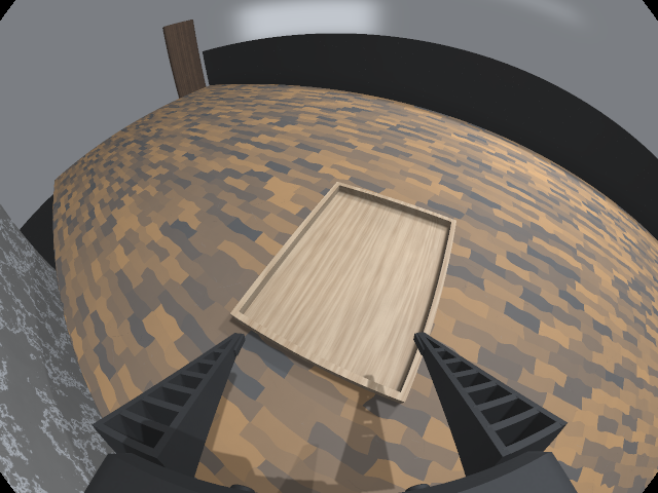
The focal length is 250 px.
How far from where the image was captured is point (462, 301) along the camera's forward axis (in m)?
0.193

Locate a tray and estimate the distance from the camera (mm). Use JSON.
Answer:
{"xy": [355, 289], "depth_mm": 203}

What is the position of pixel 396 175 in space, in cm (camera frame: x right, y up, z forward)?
(9.0, 9.6, 31.6)

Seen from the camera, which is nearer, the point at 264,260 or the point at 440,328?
the point at 440,328

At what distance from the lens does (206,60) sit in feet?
2.540

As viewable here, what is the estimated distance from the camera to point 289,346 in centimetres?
16.3

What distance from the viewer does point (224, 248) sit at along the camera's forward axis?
239 millimetres

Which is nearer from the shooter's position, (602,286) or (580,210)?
(602,286)

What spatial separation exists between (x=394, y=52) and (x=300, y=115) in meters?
0.290

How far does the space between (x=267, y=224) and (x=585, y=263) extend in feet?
1.380

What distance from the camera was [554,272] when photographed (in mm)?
204

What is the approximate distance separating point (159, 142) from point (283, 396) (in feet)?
1.962

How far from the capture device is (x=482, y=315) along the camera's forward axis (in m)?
0.182

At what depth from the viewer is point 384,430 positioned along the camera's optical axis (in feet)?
0.432

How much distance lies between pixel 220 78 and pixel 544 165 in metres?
1.159

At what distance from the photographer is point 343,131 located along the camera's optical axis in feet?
1.342

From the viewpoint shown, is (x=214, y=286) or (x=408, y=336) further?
(x=214, y=286)

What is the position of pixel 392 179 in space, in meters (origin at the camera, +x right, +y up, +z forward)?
(0.083, 0.088, 0.310)
